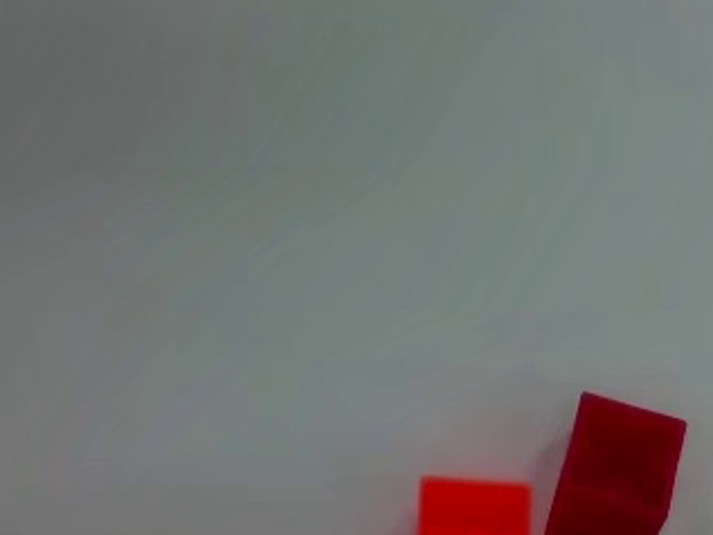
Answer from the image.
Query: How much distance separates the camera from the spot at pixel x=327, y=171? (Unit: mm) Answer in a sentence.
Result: The spot at pixel x=327, y=171 lies at roughly 215 mm from the camera.
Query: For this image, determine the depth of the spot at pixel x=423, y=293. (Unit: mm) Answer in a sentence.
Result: From the viewpoint of this photo, the spot at pixel x=423, y=293 is 209 mm away.
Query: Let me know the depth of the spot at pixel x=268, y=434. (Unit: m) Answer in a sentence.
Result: The camera is separated from the spot at pixel x=268, y=434 by 0.206 m.
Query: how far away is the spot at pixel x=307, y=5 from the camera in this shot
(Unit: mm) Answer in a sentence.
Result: The z-distance from the camera to the spot at pixel x=307, y=5 is 221 mm.
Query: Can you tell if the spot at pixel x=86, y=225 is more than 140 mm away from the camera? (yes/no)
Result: Yes.
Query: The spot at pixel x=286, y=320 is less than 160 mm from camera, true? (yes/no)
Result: No.
